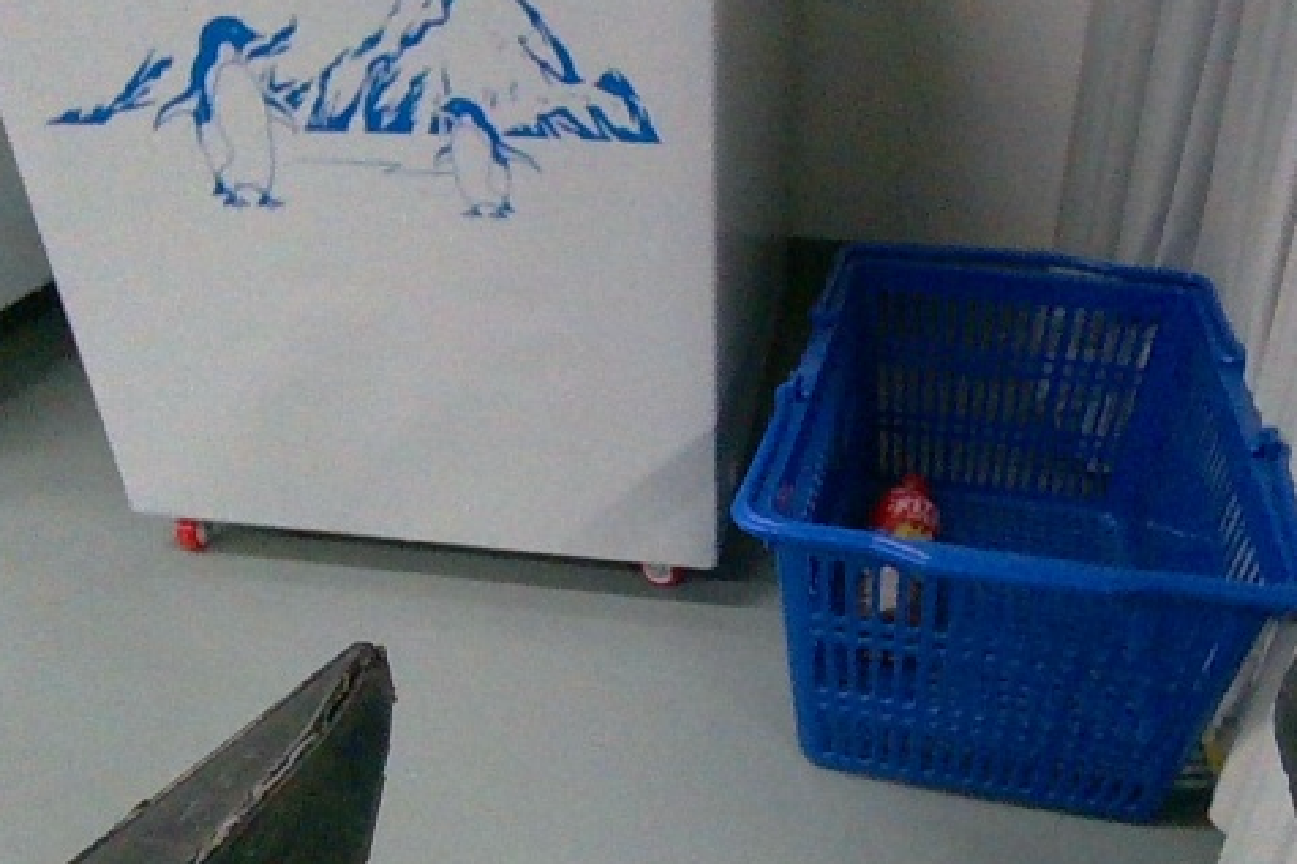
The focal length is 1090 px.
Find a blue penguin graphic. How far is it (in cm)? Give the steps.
Location: (230, 102)
Edges: (177, 97), (299, 126)
Size in pixels = √((299 - 177)² + (126 - 97)²) = 125 px
True size ≈ 8.6 cm
Distance from the camera = focal length × true size / size in pixels = 1090 × 8.6 / 125 = 75.0 cm
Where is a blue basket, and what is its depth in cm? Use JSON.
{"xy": [1047, 655], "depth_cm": 69.2}
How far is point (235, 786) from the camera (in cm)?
7.8
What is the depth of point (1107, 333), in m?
0.948
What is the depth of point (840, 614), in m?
0.709
